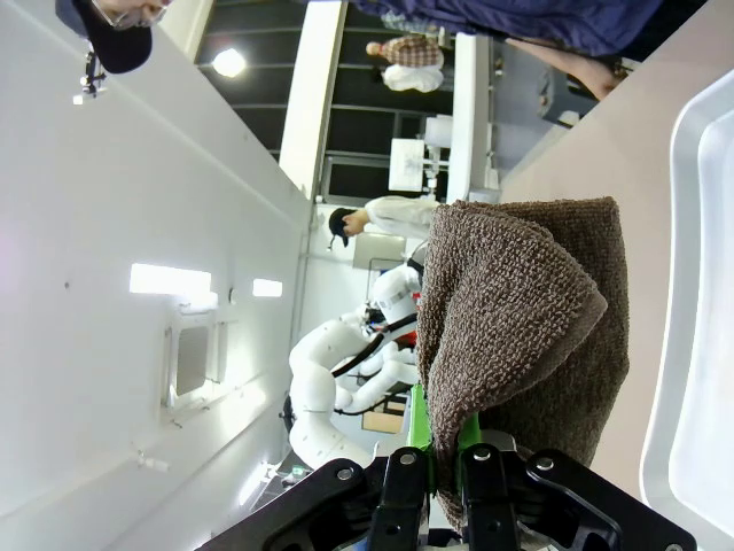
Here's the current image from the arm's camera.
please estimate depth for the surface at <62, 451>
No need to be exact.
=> About 1.6 m
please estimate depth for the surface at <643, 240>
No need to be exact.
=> About 0.4 m
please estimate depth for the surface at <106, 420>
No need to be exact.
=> About 1.9 m
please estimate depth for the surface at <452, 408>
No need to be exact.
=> About 0.1 m
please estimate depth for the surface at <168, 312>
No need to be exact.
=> About 2.6 m
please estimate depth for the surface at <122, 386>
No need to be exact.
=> About 2.1 m
